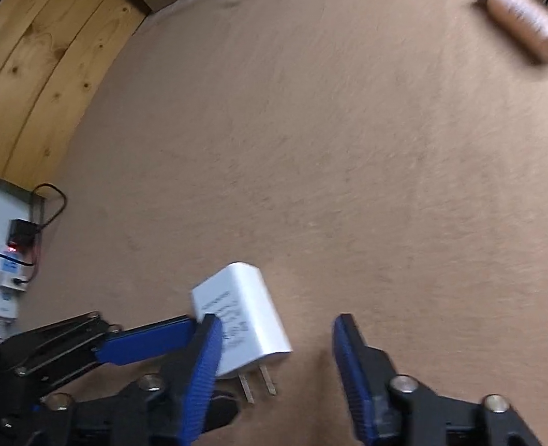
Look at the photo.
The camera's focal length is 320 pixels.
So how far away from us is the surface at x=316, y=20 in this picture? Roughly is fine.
8 in
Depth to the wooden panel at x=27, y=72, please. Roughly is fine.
14 in
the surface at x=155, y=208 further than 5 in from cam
yes
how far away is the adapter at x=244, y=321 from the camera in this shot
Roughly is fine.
5 in
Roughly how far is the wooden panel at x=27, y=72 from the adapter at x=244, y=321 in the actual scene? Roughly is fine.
20 in
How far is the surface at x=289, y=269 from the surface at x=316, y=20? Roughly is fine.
7 in
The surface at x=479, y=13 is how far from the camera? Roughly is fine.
5 in
